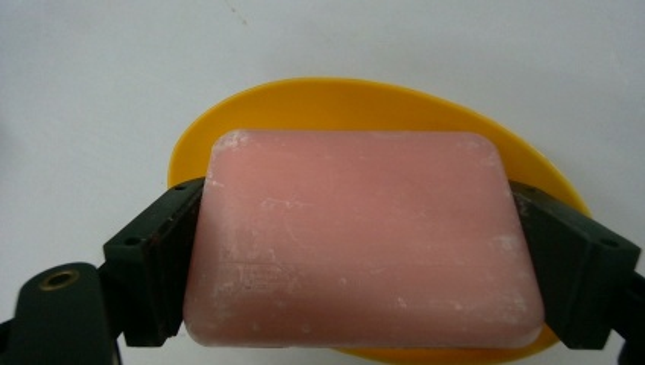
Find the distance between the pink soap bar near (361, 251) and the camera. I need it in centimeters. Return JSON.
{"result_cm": 7.1}
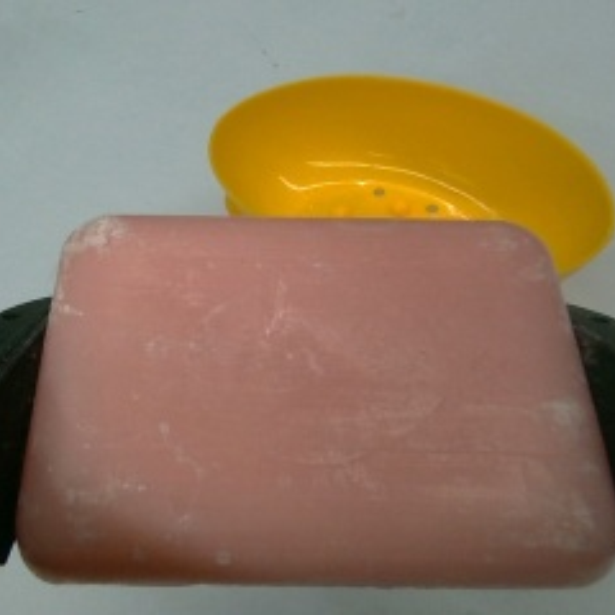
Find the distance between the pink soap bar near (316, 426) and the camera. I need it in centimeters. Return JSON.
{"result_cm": 7.1}
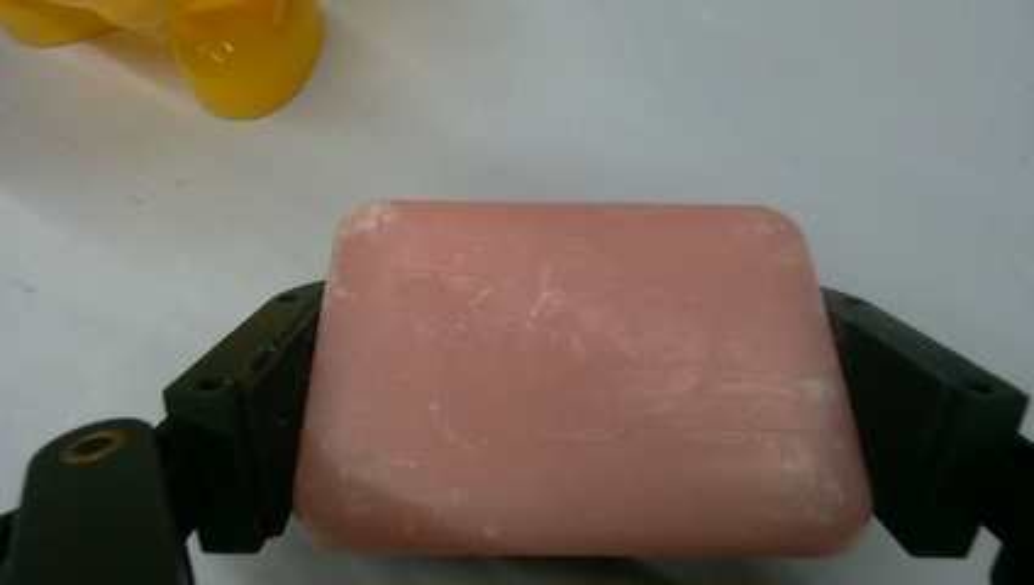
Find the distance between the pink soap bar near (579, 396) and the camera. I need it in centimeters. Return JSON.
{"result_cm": 6.9}
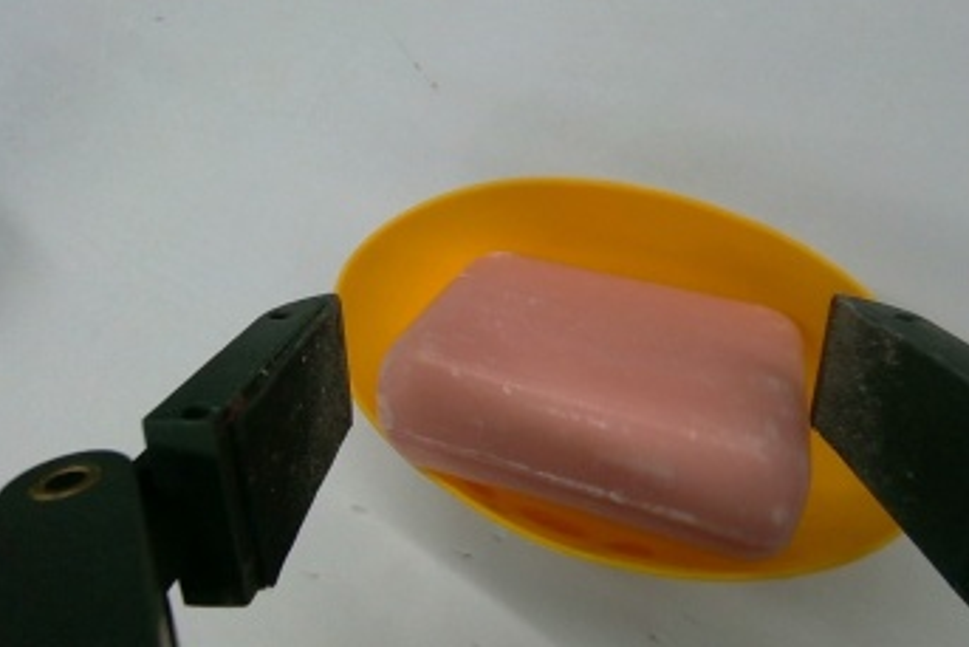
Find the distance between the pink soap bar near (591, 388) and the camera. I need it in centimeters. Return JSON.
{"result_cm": 10.6}
